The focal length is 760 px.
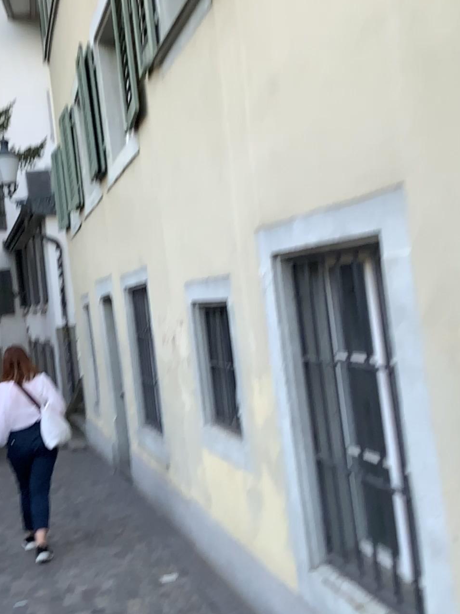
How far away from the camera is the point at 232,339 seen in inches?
157

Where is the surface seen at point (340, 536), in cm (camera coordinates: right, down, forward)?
(45, 94, 318)

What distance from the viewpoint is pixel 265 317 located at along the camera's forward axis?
11.4 ft

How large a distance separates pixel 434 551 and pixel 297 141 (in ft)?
4.93

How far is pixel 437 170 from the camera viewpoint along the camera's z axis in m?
2.01

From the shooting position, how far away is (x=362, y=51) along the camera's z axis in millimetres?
2305

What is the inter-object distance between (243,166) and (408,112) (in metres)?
1.46

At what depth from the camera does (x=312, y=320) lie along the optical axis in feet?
11.0

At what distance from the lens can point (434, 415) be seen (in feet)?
7.13

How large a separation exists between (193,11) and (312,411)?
219 centimetres

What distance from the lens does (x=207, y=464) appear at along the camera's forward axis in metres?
4.86

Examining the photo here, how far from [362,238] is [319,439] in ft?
3.24

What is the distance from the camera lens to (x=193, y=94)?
4210 millimetres

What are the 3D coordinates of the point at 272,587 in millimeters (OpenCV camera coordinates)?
(208, 1388, 3838)

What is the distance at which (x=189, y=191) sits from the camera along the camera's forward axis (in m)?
4.52

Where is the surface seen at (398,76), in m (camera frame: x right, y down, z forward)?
(0.47, -0.64, 2.13)
